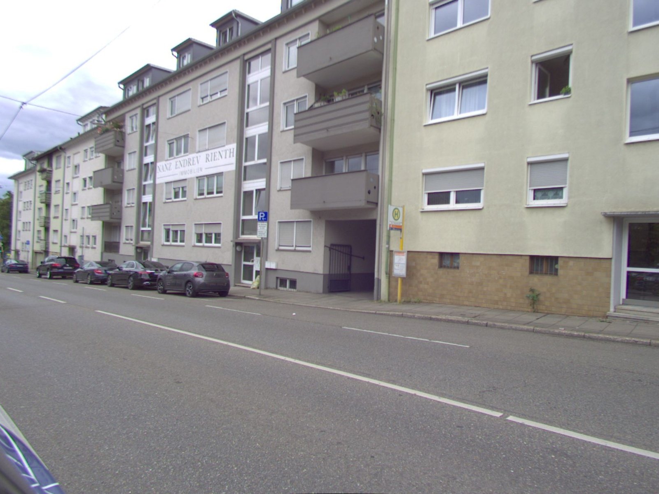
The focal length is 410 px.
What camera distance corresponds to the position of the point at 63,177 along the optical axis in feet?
146

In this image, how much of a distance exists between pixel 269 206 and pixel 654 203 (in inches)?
584

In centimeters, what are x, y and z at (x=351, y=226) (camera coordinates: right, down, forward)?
(100, -89, 1851)

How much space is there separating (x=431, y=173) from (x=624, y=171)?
553 centimetres

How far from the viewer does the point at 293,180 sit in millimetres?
18870

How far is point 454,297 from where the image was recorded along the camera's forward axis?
1309 centimetres

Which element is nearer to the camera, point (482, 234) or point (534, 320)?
point (534, 320)

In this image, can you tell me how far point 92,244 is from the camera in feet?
122

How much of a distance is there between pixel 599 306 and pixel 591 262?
1.11 meters

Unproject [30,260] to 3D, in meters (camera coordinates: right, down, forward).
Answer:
(-37.61, 1.66, 53.02)

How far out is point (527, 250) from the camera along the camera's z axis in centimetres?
1153

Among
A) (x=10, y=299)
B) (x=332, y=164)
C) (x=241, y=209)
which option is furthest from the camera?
(x=241, y=209)

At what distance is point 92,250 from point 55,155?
17.0 metres

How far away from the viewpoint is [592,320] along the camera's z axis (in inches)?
395

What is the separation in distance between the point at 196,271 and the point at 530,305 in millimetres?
12224

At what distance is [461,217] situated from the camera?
13.0 m

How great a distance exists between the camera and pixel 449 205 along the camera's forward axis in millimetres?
13447

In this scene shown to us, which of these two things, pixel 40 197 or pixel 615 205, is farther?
pixel 40 197

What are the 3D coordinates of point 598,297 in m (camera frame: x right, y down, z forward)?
(6.94, 1.27, 10.37)

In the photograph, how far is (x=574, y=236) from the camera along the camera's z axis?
10.8m

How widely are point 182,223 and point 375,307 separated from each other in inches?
649

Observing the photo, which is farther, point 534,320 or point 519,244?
point 519,244

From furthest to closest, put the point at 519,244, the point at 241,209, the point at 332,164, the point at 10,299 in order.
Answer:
1. the point at 241,209
2. the point at 332,164
3. the point at 10,299
4. the point at 519,244
